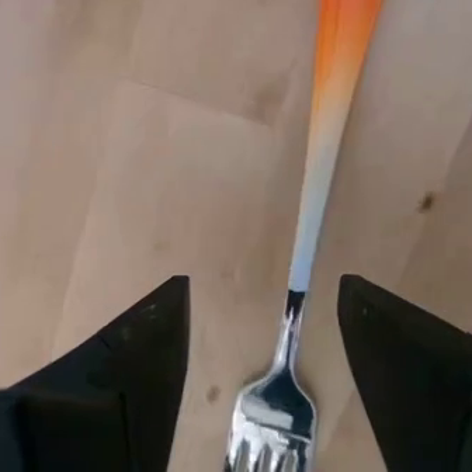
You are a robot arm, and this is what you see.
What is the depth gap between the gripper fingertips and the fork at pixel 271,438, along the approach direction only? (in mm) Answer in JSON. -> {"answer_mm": 16}
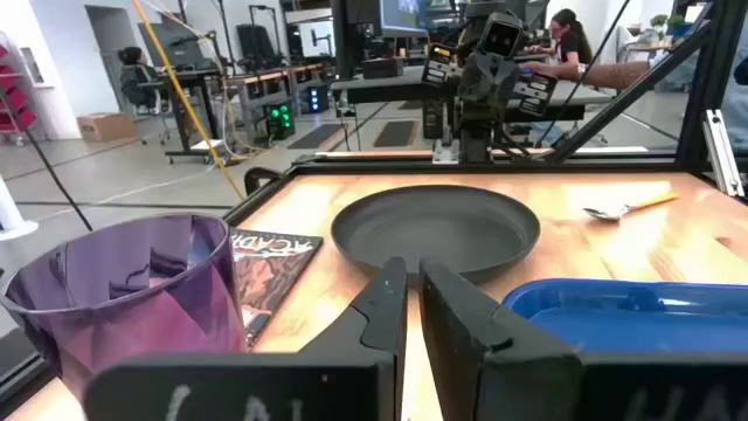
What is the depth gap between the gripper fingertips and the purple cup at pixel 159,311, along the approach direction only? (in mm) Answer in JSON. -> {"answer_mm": 37}
